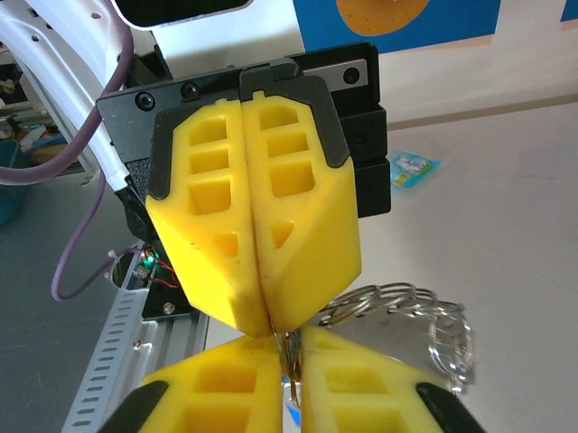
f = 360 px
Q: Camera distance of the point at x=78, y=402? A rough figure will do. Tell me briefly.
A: Looks like 36 centimetres.
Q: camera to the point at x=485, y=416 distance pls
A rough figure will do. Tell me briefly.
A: The camera is 29 centimetres from the point at x=485, y=416.
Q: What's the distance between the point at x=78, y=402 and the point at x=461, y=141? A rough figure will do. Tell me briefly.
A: I get 65 centimetres.
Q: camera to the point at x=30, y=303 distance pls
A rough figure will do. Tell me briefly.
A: The depth is 47 centimetres.
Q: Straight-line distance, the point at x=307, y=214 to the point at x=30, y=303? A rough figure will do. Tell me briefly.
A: Straight line: 54 centimetres.
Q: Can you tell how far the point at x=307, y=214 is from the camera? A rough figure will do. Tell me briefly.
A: It's about 7 centimetres away.
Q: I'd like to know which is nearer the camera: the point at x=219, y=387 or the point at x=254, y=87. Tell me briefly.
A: It's the point at x=219, y=387.
